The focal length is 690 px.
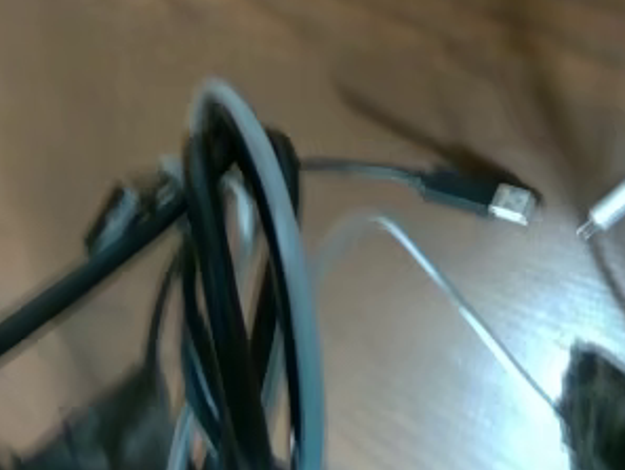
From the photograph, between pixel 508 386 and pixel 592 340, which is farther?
pixel 508 386

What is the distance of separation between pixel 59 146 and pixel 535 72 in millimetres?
325

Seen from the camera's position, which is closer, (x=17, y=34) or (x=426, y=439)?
(x=426, y=439)

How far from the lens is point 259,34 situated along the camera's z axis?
12.58 inches

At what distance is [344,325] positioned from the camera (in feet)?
1.037

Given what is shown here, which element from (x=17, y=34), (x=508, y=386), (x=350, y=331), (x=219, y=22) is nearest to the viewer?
(x=508, y=386)

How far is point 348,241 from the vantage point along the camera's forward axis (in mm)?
306

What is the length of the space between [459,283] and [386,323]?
0.043 meters

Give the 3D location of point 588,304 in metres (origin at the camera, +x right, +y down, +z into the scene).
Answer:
(0.098, 0.024, 0.238)

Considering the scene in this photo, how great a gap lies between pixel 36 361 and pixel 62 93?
0.200 meters

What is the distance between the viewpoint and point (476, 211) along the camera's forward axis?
0.260 m

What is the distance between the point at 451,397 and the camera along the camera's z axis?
284mm

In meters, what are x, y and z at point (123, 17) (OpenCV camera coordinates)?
(-0.107, -0.124, 0.386)

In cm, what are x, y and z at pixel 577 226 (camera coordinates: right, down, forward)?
(9.4, -0.3, 23.6)

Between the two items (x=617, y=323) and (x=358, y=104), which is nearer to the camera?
(x=617, y=323)

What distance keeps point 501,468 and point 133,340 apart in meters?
0.242

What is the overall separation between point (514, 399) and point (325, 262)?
0.335 feet

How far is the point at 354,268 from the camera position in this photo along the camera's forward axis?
0.305 metres

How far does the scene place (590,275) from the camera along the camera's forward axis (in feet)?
0.775

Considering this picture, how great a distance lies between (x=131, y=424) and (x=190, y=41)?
30.0 cm

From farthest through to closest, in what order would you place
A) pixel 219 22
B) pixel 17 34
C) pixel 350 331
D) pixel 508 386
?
1. pixel 17 34
2. pixel 219 22
3. pixel 350 331
4. pixel 508 386

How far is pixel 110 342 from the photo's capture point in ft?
1.463

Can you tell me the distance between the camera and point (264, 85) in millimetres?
323
